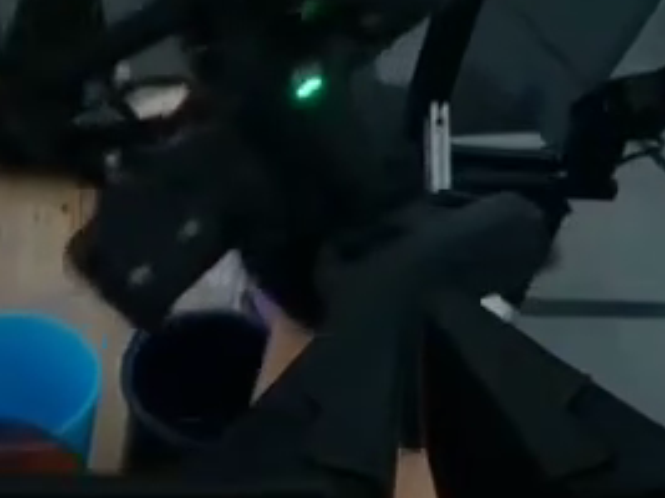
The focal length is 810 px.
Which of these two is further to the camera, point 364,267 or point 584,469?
point 364,267

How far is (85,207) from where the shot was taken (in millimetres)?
735

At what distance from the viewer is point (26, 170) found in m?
0.756

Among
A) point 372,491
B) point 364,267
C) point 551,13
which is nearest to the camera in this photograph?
point 372,491

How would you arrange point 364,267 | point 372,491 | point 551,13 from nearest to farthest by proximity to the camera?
point 372,491, point 364,267, point 551,13

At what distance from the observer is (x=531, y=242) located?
0.209 metres

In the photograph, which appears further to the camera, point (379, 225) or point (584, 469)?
point (379, 225)

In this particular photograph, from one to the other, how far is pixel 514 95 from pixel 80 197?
107.7cm

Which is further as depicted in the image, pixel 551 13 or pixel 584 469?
pixel 551 13

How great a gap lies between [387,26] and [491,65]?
1.548 m

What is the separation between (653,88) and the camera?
2.801 ft

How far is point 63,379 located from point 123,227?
0.247m

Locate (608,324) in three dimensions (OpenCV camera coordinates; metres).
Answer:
(0.763, 0.206, 2.233)

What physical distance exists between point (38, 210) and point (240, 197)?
536 mm

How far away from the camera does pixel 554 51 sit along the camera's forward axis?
60.59 inches

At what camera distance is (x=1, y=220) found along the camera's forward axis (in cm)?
69.6

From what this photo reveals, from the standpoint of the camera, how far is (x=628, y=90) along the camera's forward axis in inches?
34.41

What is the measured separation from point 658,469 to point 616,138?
0.919 meters

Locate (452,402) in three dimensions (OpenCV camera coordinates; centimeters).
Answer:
(1.3, 1.6, 8.9)

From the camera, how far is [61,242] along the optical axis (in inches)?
27.22

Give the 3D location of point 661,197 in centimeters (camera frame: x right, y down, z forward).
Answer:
(120.6, -19.0, 292.7)

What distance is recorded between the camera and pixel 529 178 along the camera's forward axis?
3.066 feet

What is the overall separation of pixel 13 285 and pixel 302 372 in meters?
0.613
